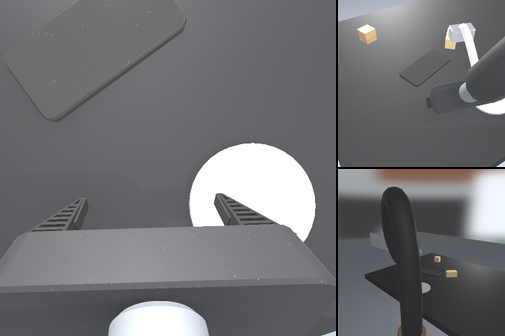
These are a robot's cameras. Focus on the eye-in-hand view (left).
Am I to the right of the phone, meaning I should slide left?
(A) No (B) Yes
(B)

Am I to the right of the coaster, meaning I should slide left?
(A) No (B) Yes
(A)

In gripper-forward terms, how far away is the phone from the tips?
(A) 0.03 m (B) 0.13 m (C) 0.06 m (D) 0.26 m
(C)

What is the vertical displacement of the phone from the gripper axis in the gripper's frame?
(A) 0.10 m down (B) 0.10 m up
(B)

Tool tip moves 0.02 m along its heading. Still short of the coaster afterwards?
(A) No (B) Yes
(A)

